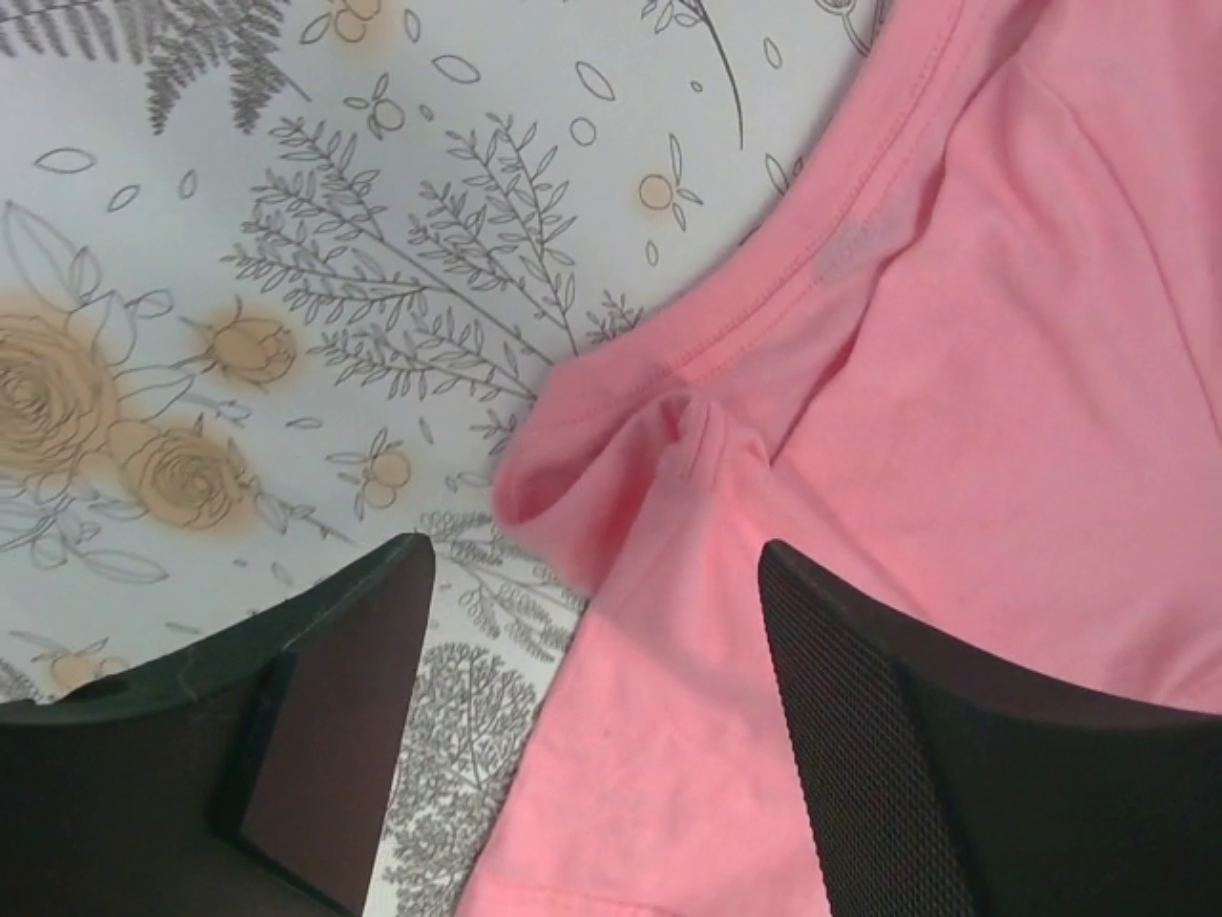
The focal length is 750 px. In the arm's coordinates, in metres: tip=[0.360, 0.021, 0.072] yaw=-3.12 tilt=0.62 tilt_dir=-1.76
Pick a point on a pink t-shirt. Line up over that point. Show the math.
Pink t-shirt: pixel (944, 383)
Going straight down, the gripper lands at: (564, 484)
Error right in the image ≈ 0.106 m
Error up in the image ≈ 0.025 m
Image right, in the arm's axes = (cos(yaw), sin(yaw)) = (cos(-3.12), sin(-3.12)) = (-1.000, -0.022)
Image up, in the arm's axes = (-sin(yaw), cos(yaw)) = (0.022, -1.000)
Move = error right × image right + error up × image up = 0.106 × (-1.000, -0.022) + 0.025 × (0.022, -1.000) = (-0.105, -0.027) m
New position = tip + move = (0.360, 0.021) + (-0.105, -0.027) = (0.255, -0.006) m
Distance to move = √((-0.105)² + (-0.027)²) = 0.108 m
Already lined up (within 0.02 m)? 0.108 ≥ 0.02, so no
